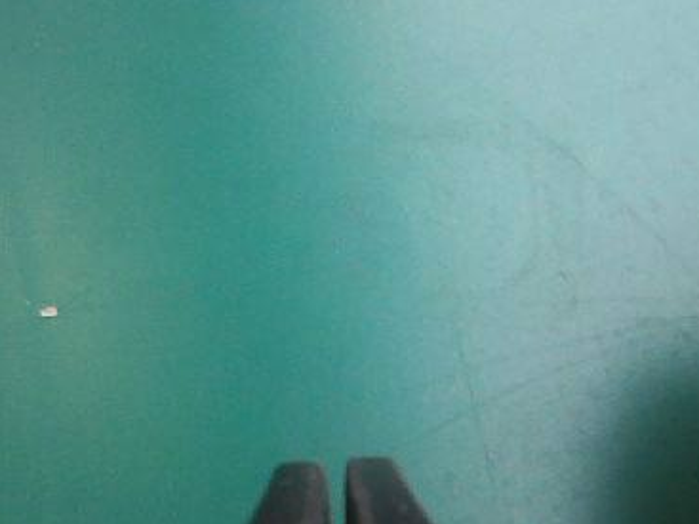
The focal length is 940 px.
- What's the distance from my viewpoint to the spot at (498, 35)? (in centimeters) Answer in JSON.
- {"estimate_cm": 38.1}
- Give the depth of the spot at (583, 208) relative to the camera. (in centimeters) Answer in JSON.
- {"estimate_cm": 34.3}
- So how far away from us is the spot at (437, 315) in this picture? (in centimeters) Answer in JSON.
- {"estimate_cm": 33.3}
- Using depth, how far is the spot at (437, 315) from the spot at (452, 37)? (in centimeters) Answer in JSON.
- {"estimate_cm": 12.1}
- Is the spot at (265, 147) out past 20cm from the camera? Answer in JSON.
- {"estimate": true}
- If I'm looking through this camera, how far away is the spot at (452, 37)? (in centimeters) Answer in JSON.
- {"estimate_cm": 38.3}
